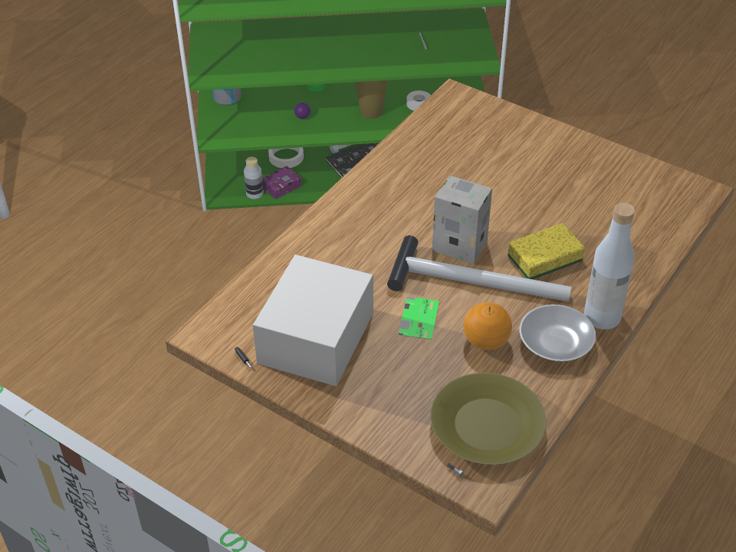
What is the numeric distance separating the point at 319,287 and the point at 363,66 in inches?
46.93

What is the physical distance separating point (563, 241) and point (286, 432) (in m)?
0.89

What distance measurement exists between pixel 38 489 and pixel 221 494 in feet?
3.26

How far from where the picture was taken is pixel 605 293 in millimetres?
1778

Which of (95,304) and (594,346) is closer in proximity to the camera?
(594,346)

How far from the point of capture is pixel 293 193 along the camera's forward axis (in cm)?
309.1

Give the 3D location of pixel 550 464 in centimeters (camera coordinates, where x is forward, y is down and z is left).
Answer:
(247.4, 40.7, -39.5)

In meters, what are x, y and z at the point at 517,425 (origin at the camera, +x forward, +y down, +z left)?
(1.694, 0.222, -0.222)

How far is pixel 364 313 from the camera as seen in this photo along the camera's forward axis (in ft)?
5.92

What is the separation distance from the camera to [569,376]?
176.6 cm

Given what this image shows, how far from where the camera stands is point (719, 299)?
2818mm

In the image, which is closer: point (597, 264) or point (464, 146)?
point (597, 264)

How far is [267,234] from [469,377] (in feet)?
4.41

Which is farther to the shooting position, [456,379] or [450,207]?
[450,207]

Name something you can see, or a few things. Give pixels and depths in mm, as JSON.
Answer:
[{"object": "card", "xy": [418, 317], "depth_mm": 1853}, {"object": "bottle", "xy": [611, 271], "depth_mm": 1744}]

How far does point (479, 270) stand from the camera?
189.6 cm

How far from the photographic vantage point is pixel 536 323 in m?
1.83

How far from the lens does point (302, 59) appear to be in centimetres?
286.1
